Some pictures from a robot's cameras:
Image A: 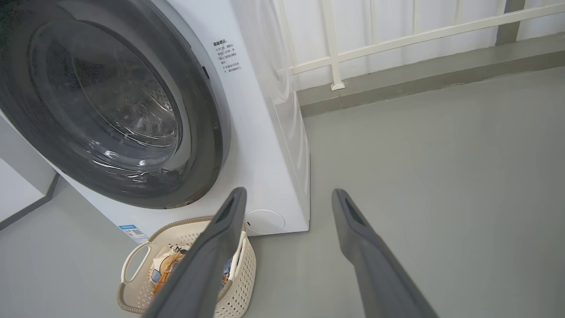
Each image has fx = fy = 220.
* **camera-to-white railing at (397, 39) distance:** 0.996 m
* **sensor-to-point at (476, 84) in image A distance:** 0.932 m
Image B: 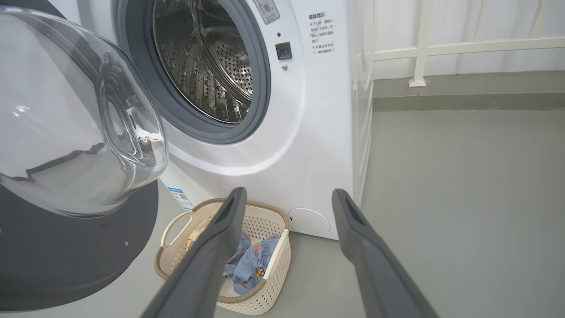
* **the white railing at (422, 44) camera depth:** 0.858 m
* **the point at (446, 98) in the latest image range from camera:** 0.870 m
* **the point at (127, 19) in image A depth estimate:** 0.279 m
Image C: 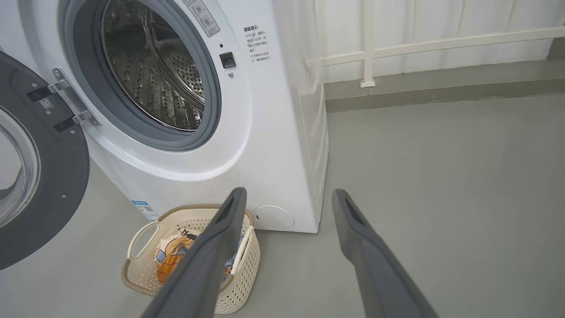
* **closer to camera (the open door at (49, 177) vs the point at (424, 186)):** the open door at (49, 177)
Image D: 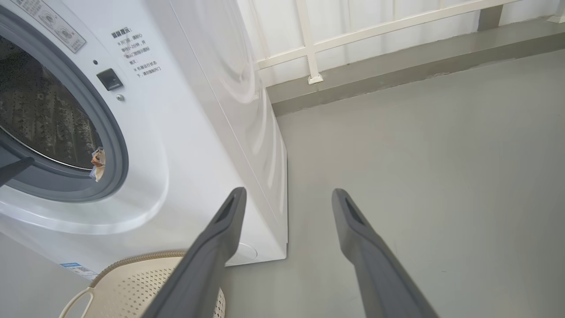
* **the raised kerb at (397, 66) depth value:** 0.920 m
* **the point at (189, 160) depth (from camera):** 0.298 m
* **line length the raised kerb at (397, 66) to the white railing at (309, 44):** 0.382 m
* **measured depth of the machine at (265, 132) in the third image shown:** 0.388 m
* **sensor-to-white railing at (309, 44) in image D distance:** 0.923 m
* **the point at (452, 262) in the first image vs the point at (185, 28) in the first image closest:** the point at (185, 28) in the first image
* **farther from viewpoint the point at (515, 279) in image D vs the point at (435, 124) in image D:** the point at (435, 124) in image D
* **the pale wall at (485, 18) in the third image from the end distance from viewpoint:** 0.774 m
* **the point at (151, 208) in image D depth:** 0.382 m
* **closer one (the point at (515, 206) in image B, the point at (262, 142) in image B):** the point at (262, 142) in image B
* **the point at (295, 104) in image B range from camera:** 0.349 m
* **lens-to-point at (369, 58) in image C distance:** 0.979 m
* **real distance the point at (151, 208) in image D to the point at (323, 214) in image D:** 0.383 m
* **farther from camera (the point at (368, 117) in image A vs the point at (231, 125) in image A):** the point at (368, 117) in image A
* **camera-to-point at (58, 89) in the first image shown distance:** 0.411 m
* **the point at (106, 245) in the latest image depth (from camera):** 0.445 m
